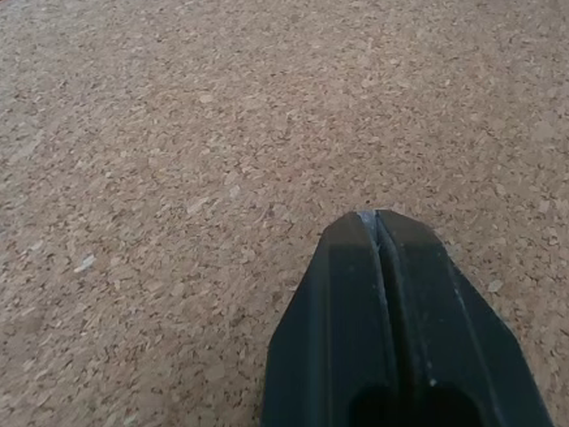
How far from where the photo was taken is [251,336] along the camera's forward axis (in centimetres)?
9.7

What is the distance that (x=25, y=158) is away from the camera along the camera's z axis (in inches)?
5.13

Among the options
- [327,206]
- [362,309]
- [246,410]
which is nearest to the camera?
[362,309]

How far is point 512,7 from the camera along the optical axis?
0.153m

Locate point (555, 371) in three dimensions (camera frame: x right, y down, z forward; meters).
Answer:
(0.047, 0.028, 0.087)

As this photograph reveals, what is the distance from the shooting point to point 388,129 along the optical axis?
0.125 meters

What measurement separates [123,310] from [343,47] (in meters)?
0.094

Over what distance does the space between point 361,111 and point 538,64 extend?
0.176 feet

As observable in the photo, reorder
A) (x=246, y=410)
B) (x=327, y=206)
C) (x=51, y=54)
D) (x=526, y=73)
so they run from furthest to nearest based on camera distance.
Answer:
1. (x=51, y=54)
2. (x=526, y=73)
3. (x=327, y=206)
4. (x=246, y=410)

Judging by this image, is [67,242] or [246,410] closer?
[246,410]

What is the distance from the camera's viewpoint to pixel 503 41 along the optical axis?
14.3 centimetres

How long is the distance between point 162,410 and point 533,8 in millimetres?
152

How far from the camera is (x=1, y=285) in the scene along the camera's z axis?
0.109 meters

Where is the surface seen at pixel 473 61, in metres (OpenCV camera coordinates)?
(0.053, -0.043, 0.139)

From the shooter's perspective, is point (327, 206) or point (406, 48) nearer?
point (327, 206)

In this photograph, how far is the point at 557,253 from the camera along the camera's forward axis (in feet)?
0.331

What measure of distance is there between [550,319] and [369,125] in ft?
0.200

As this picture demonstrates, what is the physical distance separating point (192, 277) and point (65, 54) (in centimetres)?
9.2

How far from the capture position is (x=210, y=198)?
0.117m

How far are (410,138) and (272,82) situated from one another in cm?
4.2

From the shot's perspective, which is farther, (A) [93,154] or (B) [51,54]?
(B) [51,54]

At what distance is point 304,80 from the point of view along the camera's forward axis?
13.9cm

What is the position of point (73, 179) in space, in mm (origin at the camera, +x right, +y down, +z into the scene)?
(-49, -8, 125)
